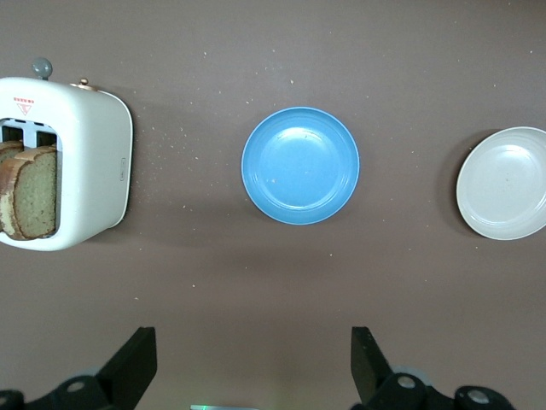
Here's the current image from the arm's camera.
Splitting the image down the middle and listing items per half, on which half's list, right or left, does the toaster not appear?

right

If only the toaster can be moved, which way, left or right, should it go in the camera image to line up with the gripper?

right

